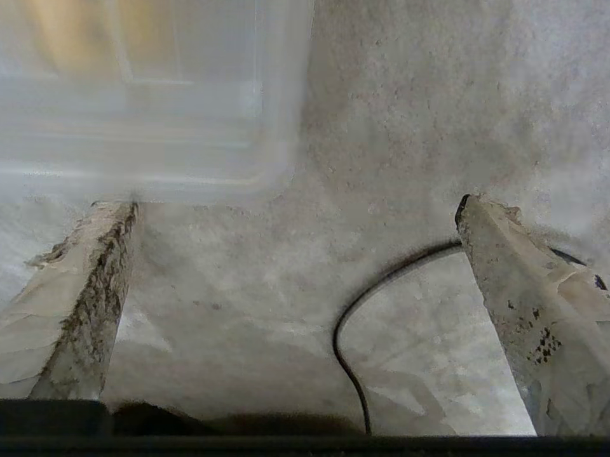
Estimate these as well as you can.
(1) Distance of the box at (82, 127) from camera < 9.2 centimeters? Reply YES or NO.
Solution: NO
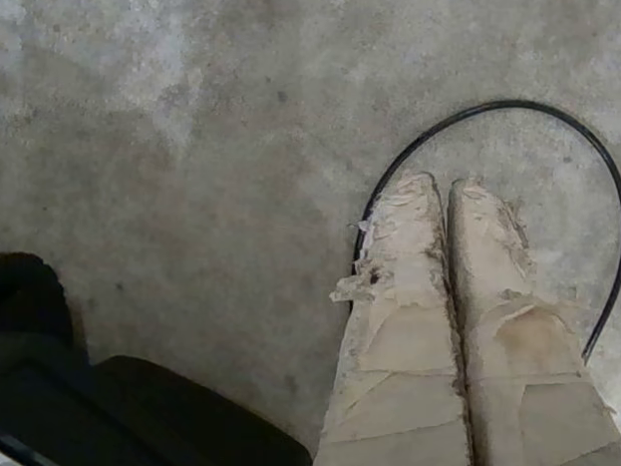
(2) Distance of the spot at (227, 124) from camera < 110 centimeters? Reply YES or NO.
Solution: YES
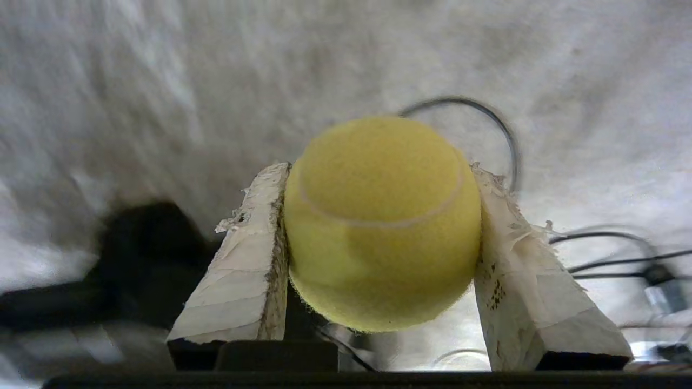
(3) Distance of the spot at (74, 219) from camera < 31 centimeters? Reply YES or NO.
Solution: NO
